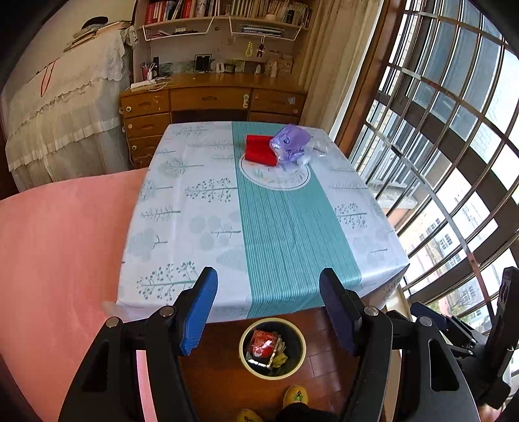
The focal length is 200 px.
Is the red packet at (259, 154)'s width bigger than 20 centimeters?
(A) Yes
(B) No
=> (B)
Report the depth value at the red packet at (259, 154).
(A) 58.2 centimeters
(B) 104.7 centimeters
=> (A)
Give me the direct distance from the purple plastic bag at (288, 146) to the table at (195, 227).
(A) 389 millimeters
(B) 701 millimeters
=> (A)
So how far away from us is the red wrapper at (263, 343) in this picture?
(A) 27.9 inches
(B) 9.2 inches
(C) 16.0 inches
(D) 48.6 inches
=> (A)
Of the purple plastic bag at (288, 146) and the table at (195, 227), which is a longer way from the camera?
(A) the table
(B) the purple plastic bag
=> (B)
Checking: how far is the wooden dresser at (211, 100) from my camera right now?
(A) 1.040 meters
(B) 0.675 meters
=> (A)
